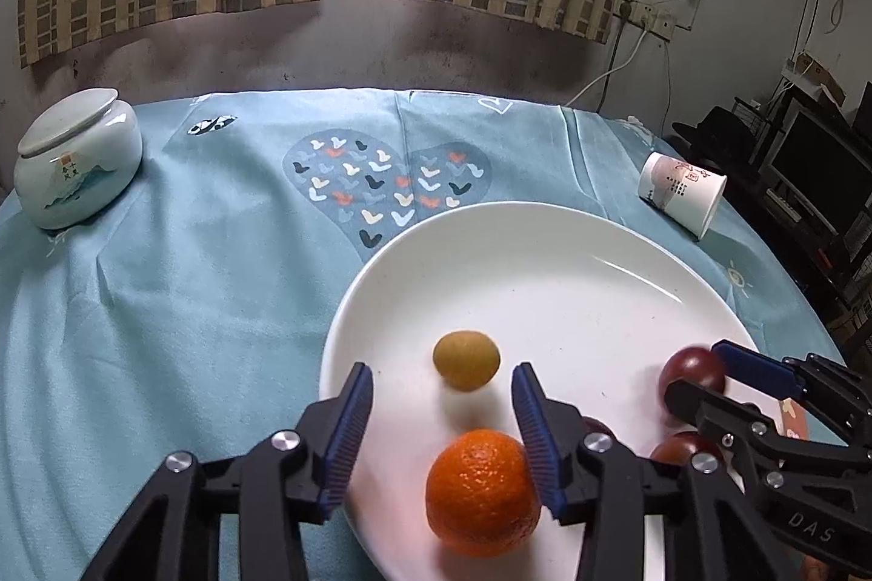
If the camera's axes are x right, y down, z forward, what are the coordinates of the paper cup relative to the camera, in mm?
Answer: (231, -80, 297)
